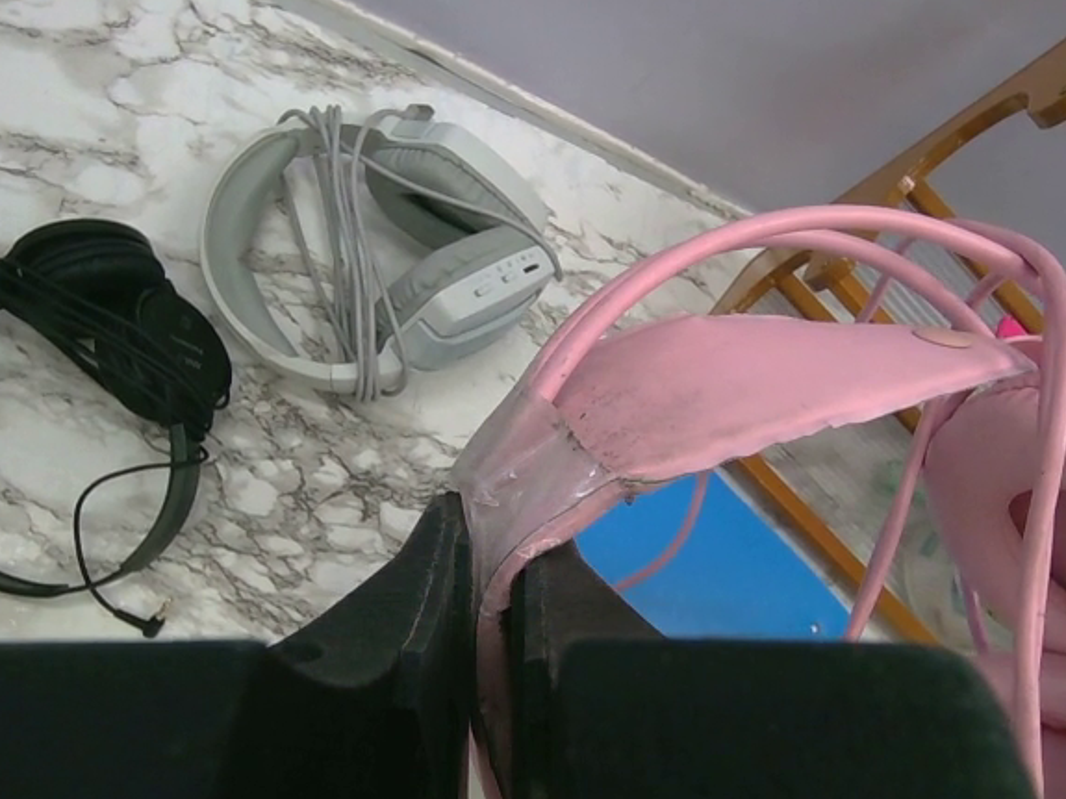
### quick depth q: does the grey-white headphones at (x=436, y=180) need to go farther from the cam or closer to the cam to get to the pink headphones at (x=625, y=412)?
closer

### Can you tell whether the pink headphones at (x=625, y=412) is farther from the camera or closer to it than the small black headphones at (x=86, y=282)?
closer

### Find the pink headphones at (x=625, y=412) in the image. Is the small black headphones at (x=86, y=282) to the right or left of it?
left

### relative to the pink headphones at (x=625, y=412), is the grey-white headphones at (x=436, y=180) left or right in the picture?
left

### Considering only the image's vertical axis, to reach the grey-white headphones at (x=436, y=180), which way does the pink headphones at (x=625, y=412) need to move?
up

### From what you can see on screen, is the small black headphones at (x=86, y=282) up or down from the pink headphones at (x=625, y=412)?
up

